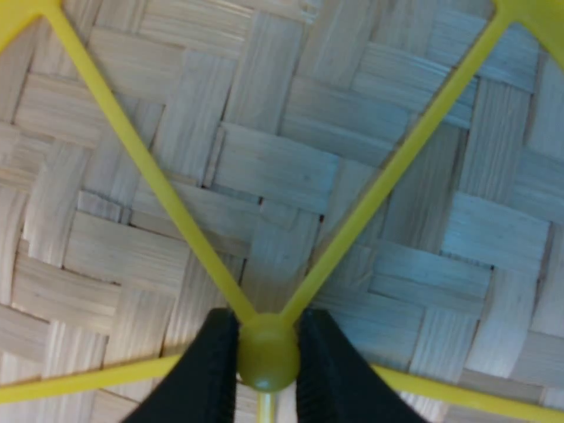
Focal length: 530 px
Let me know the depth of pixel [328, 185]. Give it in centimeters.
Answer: 12.5
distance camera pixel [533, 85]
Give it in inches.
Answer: 5.1
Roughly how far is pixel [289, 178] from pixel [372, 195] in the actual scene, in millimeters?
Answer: 20
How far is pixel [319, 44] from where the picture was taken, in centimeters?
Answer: 12.1
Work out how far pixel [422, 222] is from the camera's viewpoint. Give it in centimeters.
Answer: 12.7
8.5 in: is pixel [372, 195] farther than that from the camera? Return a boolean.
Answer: False
